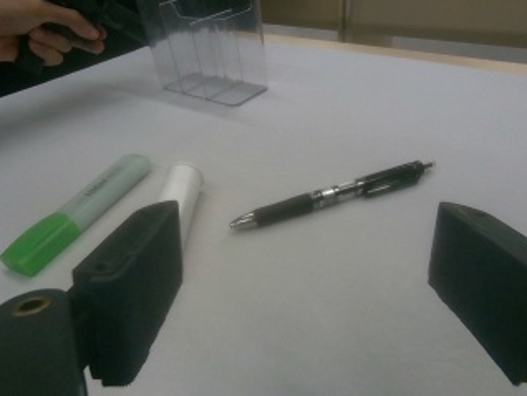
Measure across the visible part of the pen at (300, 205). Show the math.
Actual size: about 14.4 cm
Opposite edges: (231, 226), (429, 168)
Apparent size = sqrt((429 - 231)^2 + (226 - 168)^2) = 206 px
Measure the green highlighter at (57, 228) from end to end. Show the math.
Actual size: about 11.6 cm
Opposite edges: (12, 269), (139, 156)
Apparent size = sqrt((139 - 12)^2 + (269 - 156)^2) = 170 px
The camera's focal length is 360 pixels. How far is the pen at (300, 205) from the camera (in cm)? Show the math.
Distance from the camera = focal length * actual size / apparent size = 360 * 14.4 / 206 = 25.2 cm
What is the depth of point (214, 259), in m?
0.212
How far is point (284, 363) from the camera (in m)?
0.159
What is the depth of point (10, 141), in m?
0.361
